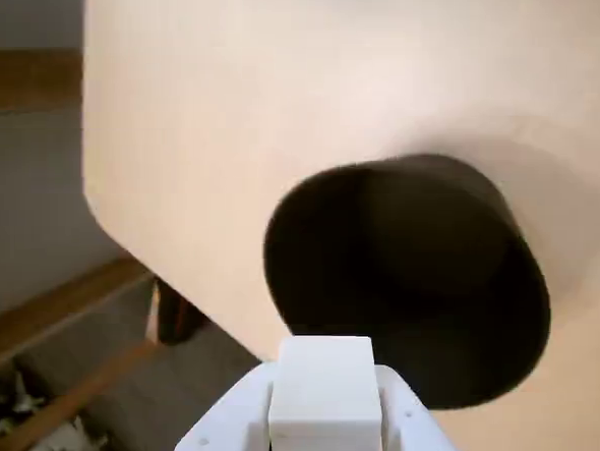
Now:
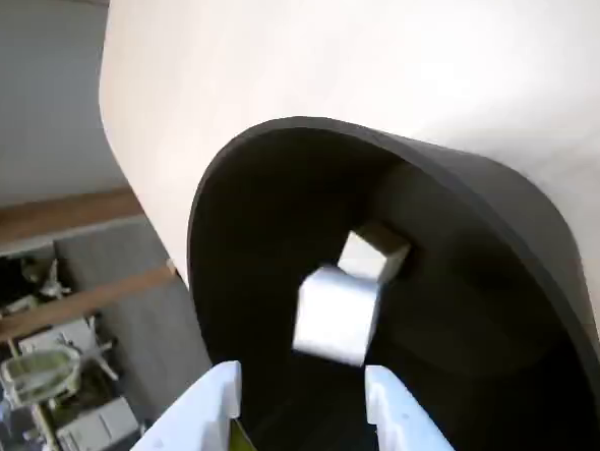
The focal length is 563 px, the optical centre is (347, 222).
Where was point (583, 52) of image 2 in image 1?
[507, 53]
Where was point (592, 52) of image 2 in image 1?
[513, 51]
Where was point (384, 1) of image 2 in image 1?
[351, 56]
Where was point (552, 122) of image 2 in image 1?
[500, 108]
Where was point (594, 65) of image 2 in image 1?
[517, 60]
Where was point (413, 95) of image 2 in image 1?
[393, 119]
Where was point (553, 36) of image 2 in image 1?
[483, 48]
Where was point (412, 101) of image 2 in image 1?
[394, 124]
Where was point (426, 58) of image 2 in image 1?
[396, 90]
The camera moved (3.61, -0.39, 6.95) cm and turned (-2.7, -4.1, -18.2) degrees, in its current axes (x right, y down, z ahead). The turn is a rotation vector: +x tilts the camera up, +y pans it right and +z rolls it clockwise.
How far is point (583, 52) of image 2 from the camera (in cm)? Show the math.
Match in image 1: (507, 53)
Lens distortion: too large to triangulate
Estimated depth ≈ 15.9 cm
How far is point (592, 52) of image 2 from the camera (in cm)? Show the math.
Match in image 1: (513, 51)
Lens distortion: too large to triangulate
Estimated depth ≈ 15.7 cm
